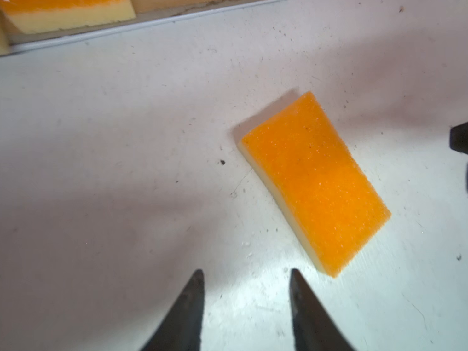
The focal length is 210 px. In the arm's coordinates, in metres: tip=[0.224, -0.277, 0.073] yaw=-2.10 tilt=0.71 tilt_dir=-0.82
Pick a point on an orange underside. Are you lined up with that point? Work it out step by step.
Orange underside: at (295, 146)
Where the gripper would land if it went straight down: (223, 255)
Gap right in the image: about 0.052 m
Gap up in the image: about 0.075 m
Image right, in the arm's axes = (cos(yaw), sin(yaw)) = (cos(-2.10), sin(-2.10)) = (-0.505, -0.863)
Image up, in the arm's axes = (-sin(yaw), cos(yaw)) = (0.863, -0.505)
Move = gap right * image right + gap up * image up = 0.052 * (-0.505, -0.863) + 0.075 * (0.863, -0.505) = (0.038, -0.083) m
Goal = tip + move = (0.224, -0.277) + (0.038, -0.083) = (0.262, -0.360) m
Distance to move = sqrt(0.038^2 + (-0.083)^2) = 0.091 m
Lined up (within 0.02 m)? 0.091 >= 0.02, so no
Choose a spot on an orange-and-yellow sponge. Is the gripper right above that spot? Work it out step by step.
Orange-and-yellow sponge: at (41, 3)
Where the gripper would land if it went straight down: (223, 255)
Gap right in the image: about -0.117 m
Gap up in the image: about 0.144 m
Image right, in the arm's axes = (cos(yaw), sin(yaw)) = (cos(-2.10), sin(-2.10)) = (-0.505, -0.863)
Image up, in the arm's axes = (-sin(yaw), cos(yaw)) = (0.863, -0.505)
Move = gap right * image right + gap up * image up = -0.117 * (-0.505, -0.863) + 0.144 * (0.863, -0.505) = (0.183, 0.028) m
Goal = tip + move = (0.224, -0.277) + (0.183, 0.028) = (0.407, -0.249) m
Distance to move = sqrt(0.183^2 + 0.028^2) = 0.185 m
Lined up (within 0.02 m)? 0.185 >= 0.02, so no
